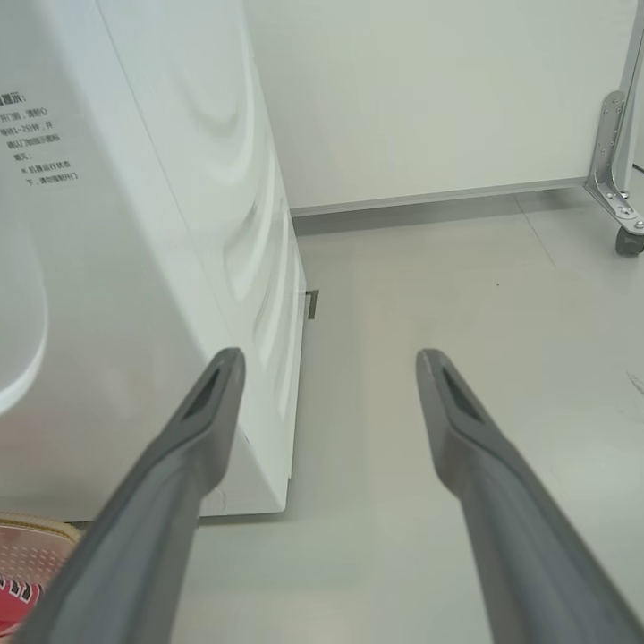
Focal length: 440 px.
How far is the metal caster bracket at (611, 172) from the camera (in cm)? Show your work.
Real size ≈ 25.3 cm
Opposite edges: (600, 118), (629, 254)
Size in pixels = √((629 − 600)² + (254 − 118)²) = 139 px
Distance from the camera = focal length × real size ÷ size in pixels = 440 × 25.3 ÷ 139 = 80.1 cm
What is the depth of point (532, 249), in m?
0.83
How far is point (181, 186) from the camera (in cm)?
31.2
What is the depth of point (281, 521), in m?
0.53
